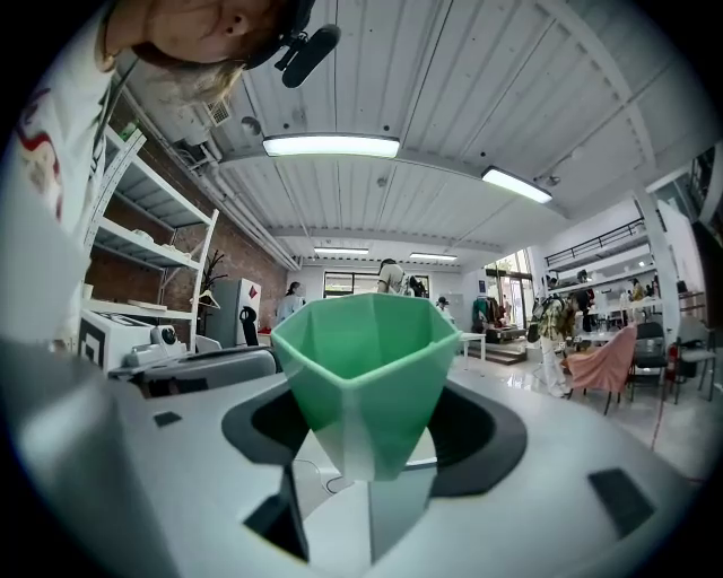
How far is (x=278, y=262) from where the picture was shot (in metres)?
4.38

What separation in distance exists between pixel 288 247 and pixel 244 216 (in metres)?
2.03

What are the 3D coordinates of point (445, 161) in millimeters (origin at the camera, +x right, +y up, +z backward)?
(941, 1477, -1635)

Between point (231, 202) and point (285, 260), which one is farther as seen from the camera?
point (285, 260)

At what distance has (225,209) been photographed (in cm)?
197.7

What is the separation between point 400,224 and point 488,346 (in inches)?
168.77

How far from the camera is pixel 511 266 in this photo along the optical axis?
4797mm

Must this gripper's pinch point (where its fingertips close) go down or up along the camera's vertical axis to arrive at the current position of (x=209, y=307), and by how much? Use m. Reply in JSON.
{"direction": "down", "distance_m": 0.224}

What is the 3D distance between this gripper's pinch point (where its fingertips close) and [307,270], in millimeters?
5222

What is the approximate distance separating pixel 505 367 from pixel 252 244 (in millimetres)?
5988

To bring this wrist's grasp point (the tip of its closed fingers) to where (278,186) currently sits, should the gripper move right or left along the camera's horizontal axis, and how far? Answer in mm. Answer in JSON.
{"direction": "left", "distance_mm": 1319}

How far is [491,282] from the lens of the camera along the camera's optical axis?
515.8 cm

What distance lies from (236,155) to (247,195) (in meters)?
0.96

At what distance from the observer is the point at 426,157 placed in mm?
1618

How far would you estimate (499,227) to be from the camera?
118.19 inches

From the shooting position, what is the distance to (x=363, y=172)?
201.8cm

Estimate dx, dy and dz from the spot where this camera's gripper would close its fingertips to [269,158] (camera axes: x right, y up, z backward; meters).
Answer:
(-1.092, 1.524, -1.414)

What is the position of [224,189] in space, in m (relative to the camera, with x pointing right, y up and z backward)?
(-1.782, 1.238, -1.605)

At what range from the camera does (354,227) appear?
344.8cm

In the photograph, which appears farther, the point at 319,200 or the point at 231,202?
the point at 319,200

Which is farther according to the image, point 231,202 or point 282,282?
point 282,282

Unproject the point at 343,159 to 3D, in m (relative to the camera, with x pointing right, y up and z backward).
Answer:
(-0.258, 1.515, -1.741)

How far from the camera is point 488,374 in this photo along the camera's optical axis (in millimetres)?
2692

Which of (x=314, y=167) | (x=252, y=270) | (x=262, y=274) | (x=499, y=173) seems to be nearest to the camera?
(x=499, y=173)

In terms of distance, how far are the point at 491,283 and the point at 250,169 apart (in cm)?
701.9

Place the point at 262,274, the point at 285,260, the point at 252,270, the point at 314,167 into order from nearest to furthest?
the point at 314,167, the point at 252,270, the point at 262,274, the point at 285,260

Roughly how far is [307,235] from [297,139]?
7.631 ft
